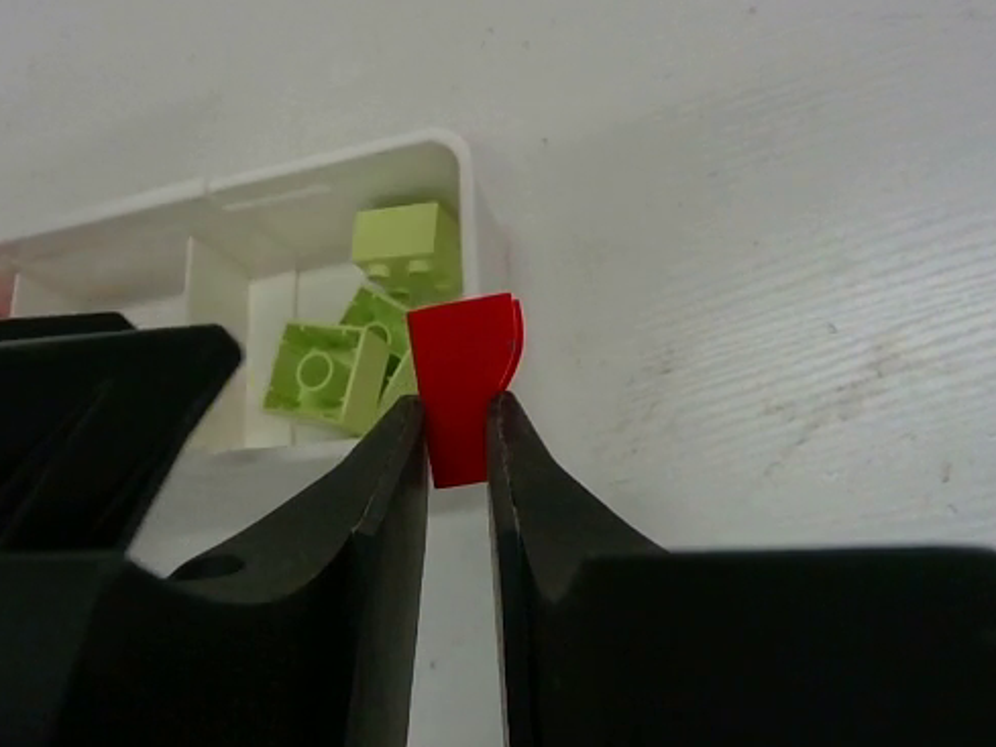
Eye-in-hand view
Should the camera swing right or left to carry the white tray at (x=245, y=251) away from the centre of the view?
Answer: right
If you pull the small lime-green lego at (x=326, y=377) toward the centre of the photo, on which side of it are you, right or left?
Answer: right
